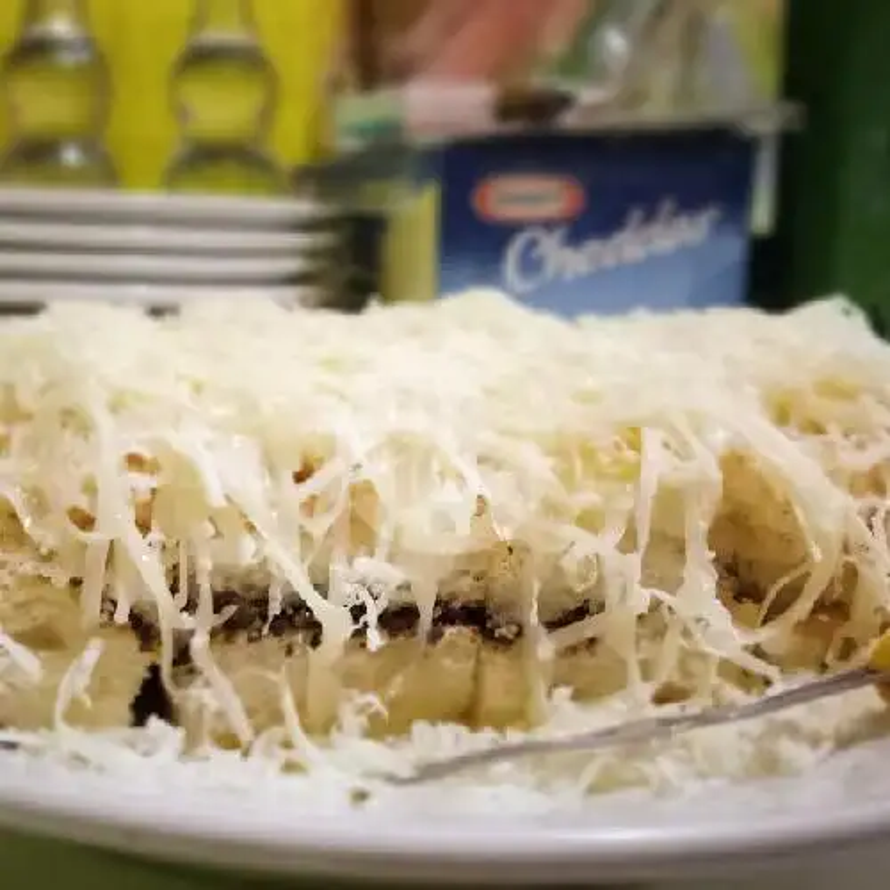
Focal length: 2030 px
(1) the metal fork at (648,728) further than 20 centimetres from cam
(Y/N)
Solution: Y
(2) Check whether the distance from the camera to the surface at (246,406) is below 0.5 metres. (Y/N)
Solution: Y
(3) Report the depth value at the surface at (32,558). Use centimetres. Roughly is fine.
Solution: 36 centimetres
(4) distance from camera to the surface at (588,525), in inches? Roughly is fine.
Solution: 15 inches
